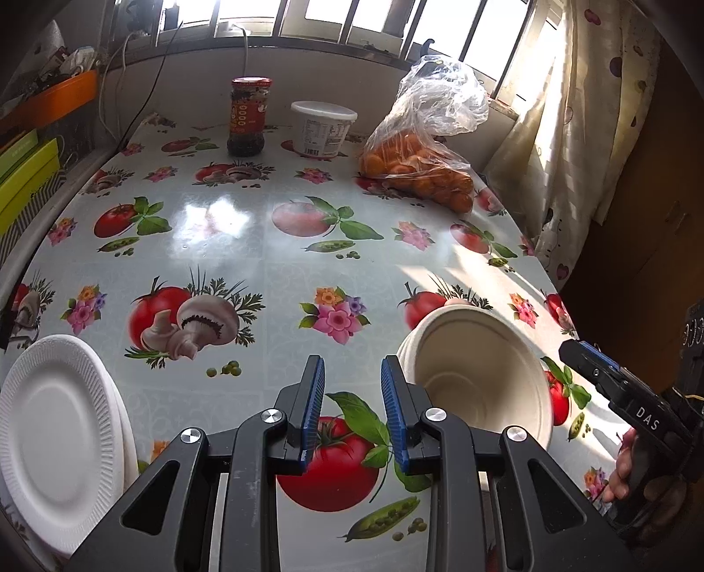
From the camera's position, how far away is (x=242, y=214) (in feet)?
0.935

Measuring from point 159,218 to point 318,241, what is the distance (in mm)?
196

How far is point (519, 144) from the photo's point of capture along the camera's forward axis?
53.4 centimetres

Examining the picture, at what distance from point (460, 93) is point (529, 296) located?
30.3 cm

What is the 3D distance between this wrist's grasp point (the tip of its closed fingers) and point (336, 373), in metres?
0.070

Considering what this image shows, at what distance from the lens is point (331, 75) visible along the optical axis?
1.422 ft

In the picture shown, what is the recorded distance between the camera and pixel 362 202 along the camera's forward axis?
14.15 inches

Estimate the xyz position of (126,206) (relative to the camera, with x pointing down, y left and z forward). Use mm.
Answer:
(-119, 297, 252)

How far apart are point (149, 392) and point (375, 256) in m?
0.251

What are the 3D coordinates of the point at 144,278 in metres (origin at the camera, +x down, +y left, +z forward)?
(-0.016, 0.193, 0.201)

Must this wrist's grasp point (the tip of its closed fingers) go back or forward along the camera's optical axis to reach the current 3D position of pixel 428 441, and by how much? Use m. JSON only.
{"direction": "back", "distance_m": 0.060}

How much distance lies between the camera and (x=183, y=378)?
0.161m

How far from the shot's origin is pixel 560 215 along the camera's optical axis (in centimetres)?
48.3

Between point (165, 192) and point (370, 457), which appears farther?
point (165, 192)

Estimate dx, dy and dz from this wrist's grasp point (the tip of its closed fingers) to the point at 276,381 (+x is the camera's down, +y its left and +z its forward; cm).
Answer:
(2.6, 5.2, 5.0)

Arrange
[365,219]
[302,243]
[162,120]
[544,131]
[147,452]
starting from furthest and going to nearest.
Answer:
[544,131]
[162,120]
[365,219]
[302,243]
[147,452]

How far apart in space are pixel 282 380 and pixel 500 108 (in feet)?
2.691

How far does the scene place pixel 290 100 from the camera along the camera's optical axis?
0.462 metres

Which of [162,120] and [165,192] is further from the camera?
[162,120]

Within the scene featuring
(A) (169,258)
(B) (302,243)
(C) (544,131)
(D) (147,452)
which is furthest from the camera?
(C) (544,131)

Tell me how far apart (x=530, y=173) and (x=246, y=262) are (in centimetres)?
70.2

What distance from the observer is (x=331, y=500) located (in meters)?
0.135

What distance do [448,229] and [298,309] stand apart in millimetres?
264

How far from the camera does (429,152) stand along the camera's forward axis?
0.397 meters

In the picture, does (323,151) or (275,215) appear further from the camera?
(323,151)

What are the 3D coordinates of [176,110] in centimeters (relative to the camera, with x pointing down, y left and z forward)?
(-41.3, 38.7, 40.1)

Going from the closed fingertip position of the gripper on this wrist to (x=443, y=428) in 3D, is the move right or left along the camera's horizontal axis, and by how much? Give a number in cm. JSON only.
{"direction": "right", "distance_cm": 2.8}
